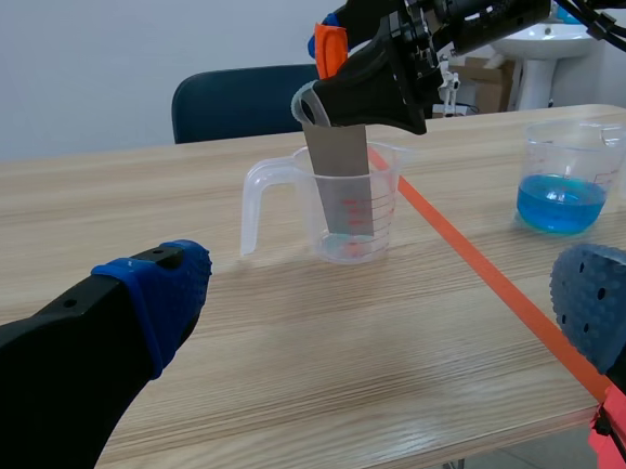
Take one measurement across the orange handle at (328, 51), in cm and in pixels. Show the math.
Physical size ~ 2.5 cm
Edge pixels: (314, 52), (346, 50)
Size in pixels = sqrt((346 - 314)**2 + (52 - 50)**2) = 32 px
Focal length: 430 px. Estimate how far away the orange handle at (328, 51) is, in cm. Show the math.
Depth = focal length * physical size / size in pixels = 430 * 2.5 / 32 = 33.6 cm
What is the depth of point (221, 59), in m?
1.252
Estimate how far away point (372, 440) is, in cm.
22.8
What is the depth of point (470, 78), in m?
2.455
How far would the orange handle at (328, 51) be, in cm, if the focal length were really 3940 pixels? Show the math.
Depth = focal length * physical size / size in pixels = 3940 * 2.5 / 32 = 307.8 cm
